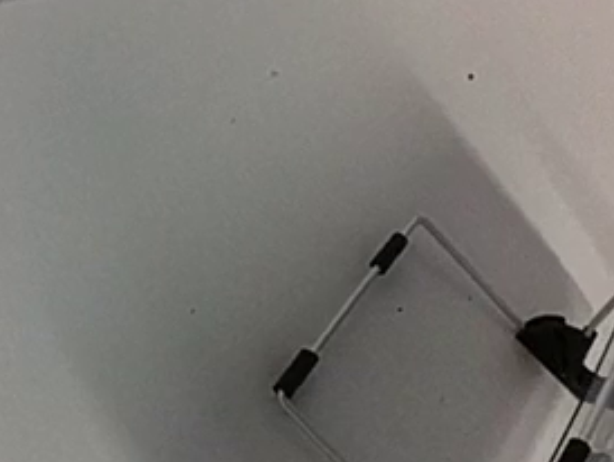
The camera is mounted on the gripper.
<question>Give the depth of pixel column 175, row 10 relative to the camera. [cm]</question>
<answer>48.6</answer>
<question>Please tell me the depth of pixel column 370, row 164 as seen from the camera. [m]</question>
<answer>0.484</answer>
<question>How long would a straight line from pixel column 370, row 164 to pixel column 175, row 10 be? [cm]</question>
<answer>16.4</answer>
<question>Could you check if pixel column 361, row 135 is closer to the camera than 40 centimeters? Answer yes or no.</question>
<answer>no</answer>
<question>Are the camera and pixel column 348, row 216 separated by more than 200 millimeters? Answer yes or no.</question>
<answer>yes</answer>
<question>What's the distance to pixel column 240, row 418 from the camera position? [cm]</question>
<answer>36.6</answer>
